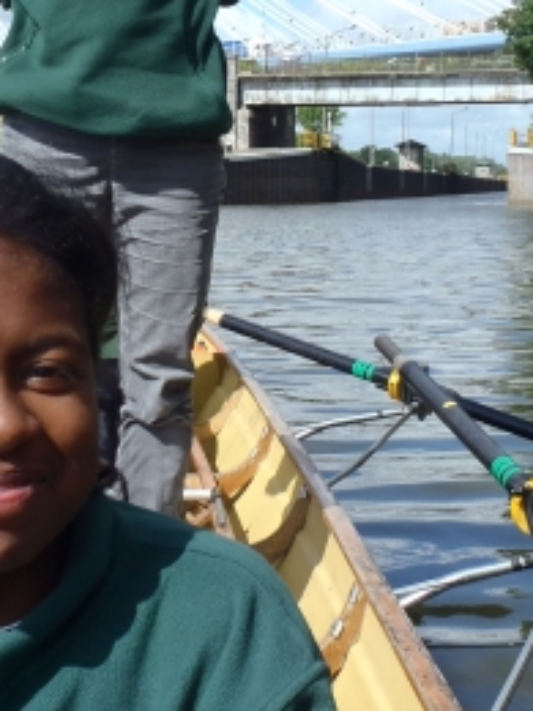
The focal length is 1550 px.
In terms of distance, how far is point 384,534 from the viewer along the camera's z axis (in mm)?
6277

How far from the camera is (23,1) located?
360cm

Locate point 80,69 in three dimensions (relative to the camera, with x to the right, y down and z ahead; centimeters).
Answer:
(-42, -65, 349)

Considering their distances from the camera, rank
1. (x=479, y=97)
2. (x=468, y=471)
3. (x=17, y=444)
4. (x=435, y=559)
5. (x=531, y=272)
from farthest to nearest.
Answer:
(x=479, y=97)
(x=531, y=272)
(x=468, y=471)
(x=435, y=559)
(x=17, y=444)

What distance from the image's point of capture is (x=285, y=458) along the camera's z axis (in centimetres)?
486

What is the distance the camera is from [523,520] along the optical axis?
3.63 metres

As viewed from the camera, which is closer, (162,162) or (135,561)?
(135,561)

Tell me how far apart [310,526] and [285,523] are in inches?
8.4

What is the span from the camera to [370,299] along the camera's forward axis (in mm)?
15994

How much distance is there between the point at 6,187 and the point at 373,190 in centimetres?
6990

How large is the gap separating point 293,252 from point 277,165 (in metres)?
33.7

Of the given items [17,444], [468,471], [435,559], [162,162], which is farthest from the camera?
[468,471]

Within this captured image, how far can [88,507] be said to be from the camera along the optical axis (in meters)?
1.75

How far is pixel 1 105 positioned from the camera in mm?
3633

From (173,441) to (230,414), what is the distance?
2389 millimetres

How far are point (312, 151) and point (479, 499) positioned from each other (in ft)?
181

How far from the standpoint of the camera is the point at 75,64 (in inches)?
138

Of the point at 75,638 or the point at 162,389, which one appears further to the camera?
the point at 162,389

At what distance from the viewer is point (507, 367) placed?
10607mm

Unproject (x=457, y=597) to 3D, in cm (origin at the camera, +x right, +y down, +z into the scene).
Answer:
(66, 84, 546)

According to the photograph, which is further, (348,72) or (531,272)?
(348,72)

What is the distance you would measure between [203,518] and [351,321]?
353 inches

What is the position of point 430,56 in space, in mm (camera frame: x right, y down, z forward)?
(6704, -12236, 62943)
